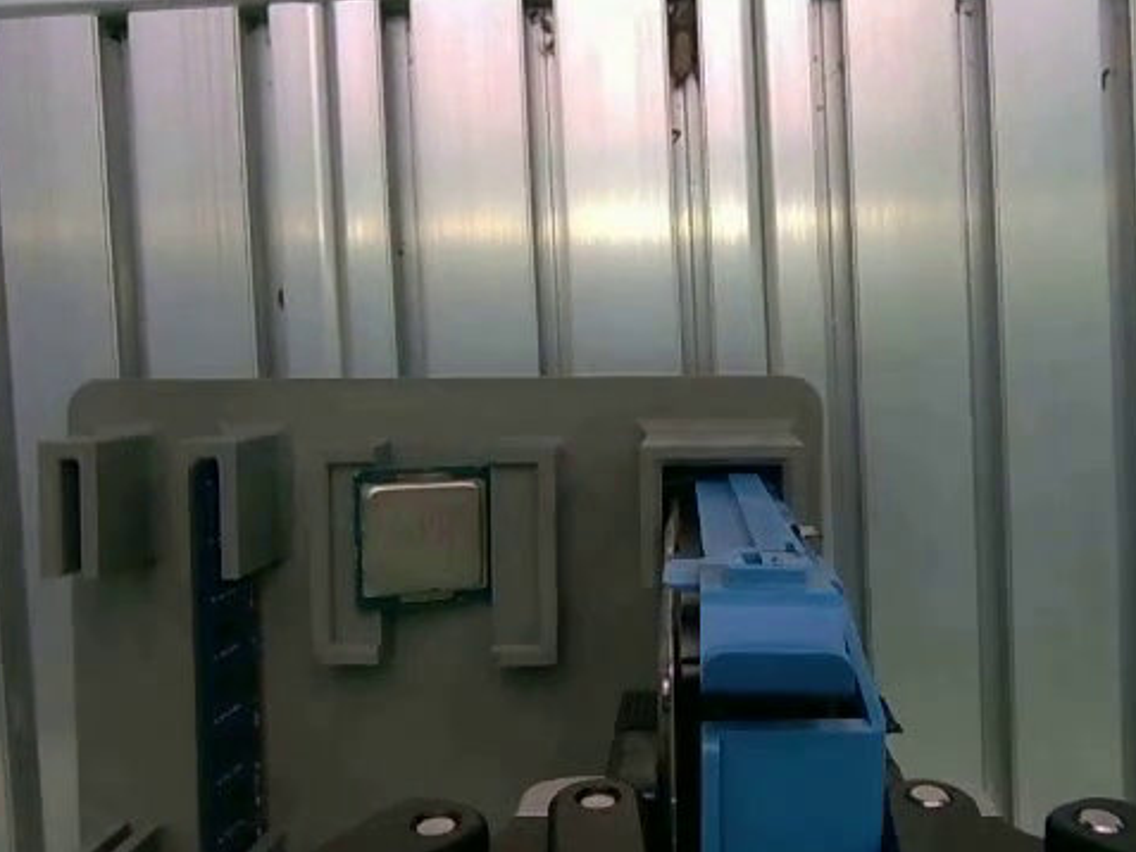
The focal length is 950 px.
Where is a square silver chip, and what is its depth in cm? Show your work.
Position in the image: (422, 539)
Opposite edges: (360, 537), (484, 537)
Span in pixels = 484 - 360 = 124 px
Physical span: about 3.2 cm
Distance = focal length * physical span / span in pixels = 950 * 3.2 / 124 = 24.5 cm
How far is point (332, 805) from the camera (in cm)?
26.0
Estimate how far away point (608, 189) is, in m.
0.26
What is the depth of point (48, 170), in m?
0.27
